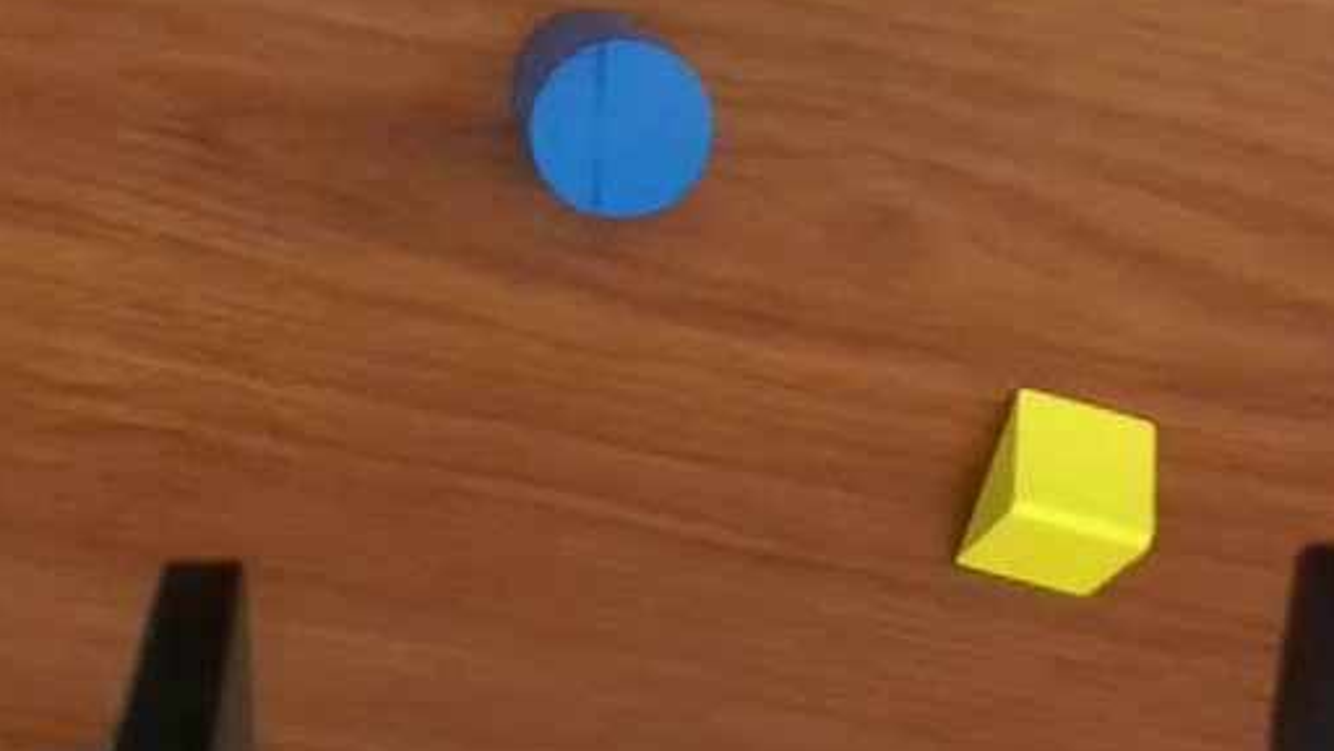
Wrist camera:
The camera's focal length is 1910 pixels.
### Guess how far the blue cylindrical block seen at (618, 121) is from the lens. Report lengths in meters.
0.316 meters

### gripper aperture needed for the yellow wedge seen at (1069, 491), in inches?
1.4 inches

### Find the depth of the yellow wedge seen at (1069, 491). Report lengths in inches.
15.2 inches

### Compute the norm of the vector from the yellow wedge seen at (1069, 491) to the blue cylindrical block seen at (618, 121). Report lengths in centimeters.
13.6 centimeters

